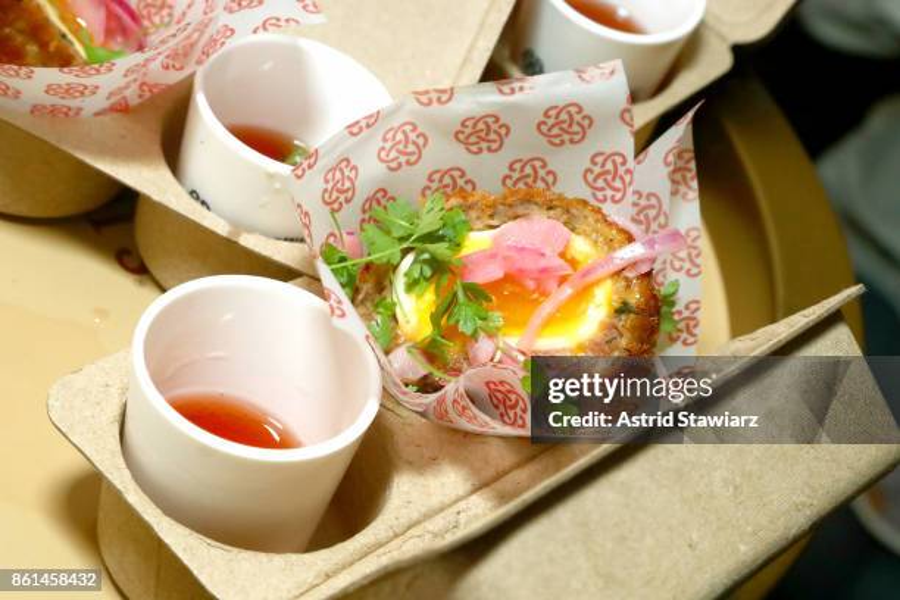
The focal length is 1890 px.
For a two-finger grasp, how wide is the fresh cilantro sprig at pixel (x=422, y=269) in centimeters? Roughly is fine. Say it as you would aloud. four centimetres
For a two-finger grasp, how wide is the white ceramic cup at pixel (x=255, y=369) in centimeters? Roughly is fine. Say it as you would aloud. six centimetres
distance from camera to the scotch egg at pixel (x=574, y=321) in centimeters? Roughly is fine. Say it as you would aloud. forty-nine centimetres
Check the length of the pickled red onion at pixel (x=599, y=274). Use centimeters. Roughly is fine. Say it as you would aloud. five centimetres
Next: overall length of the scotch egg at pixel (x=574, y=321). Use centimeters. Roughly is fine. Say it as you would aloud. eight centimetres
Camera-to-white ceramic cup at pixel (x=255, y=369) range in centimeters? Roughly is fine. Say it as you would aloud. forty-seven centimetres
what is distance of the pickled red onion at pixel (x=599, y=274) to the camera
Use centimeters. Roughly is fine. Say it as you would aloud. forty-nine centimetres
